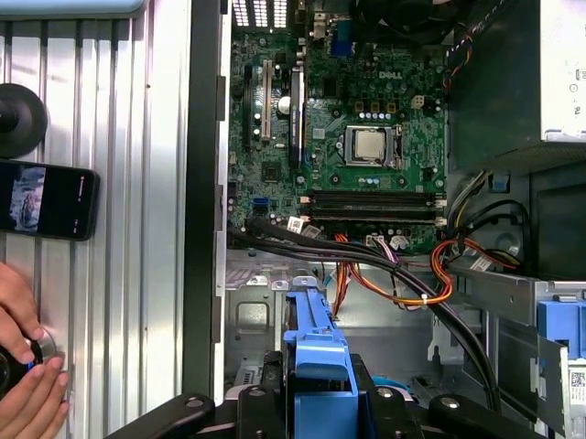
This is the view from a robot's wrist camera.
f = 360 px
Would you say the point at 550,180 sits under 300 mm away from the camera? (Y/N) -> N.
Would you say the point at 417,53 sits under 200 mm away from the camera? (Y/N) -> N.
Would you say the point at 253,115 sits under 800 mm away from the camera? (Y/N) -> Y.
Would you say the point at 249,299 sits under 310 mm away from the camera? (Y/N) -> N.
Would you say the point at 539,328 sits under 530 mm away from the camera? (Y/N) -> Y.
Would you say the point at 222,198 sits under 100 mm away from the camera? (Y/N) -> N.
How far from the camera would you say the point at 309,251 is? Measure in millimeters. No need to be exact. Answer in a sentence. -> The point at 309,251 appears at a camera distance of 330 mm.
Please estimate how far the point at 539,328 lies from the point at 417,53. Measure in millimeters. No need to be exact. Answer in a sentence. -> Taking depth into account, the point at 539,328 and the point at 417,53 are 312 mm apart.
